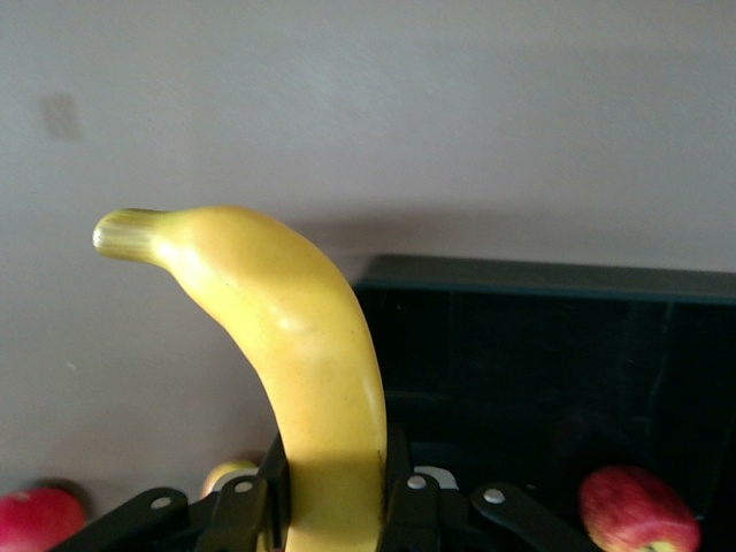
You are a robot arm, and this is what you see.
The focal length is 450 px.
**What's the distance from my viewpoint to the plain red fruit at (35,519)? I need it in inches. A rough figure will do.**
14 inches.

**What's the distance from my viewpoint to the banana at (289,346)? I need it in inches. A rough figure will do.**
5 inches.

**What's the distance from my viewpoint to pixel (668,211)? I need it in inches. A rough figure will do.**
12 inches.

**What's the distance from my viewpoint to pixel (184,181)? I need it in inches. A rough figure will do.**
12 inches.

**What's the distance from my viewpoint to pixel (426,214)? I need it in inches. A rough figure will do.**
13 inches.

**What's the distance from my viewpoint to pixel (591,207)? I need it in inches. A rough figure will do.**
12 inches.

